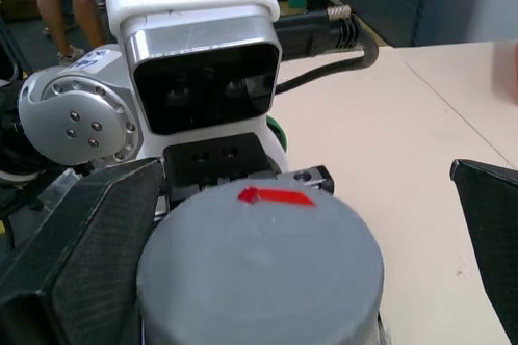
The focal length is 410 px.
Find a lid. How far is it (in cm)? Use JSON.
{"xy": [260, 271], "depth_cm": 7.3}
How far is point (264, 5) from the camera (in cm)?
12.1
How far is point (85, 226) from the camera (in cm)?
6.2
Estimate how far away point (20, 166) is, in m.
0.246
